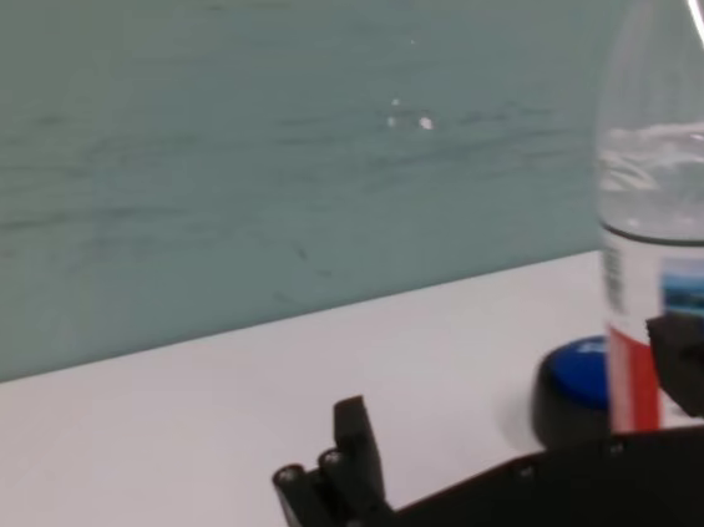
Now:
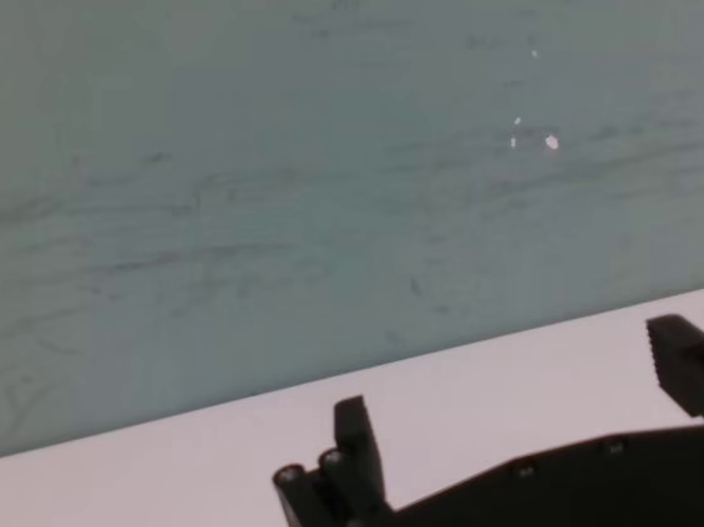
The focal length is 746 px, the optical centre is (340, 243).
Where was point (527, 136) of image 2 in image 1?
[404, 116]
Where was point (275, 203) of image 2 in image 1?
[170, 171]
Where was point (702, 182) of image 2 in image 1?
[555, 163]
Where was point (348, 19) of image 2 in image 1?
[240, 0]
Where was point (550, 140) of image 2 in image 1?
[424, 121]
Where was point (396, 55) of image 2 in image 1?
[285, 37]
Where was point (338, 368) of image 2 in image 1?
[228, 325]
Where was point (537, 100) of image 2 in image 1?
[413, 84]
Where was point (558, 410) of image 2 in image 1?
[418, 358]
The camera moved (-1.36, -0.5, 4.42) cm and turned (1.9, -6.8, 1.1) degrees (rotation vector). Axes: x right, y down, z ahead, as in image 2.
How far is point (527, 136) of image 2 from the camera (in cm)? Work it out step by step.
Match in image 1: (404, 116)
Lens distortion: small
With the camera's turn undone = (404, 116) rotated by (-1.9, 6.8, -1.1) degrees = (492, 137)
Shift in x = 492 - 527 = -35 px
Pixels from centre = 492 - 340 = 152 px
Depth = (focal length × move right - pixels from centre × move ahead) / shift = (746 × (-1.36) - 152 × 4.42) / (-35) = (-1014.56 - 671.84) / (-35) = -1686.4 / (-35) = 48.2 cm
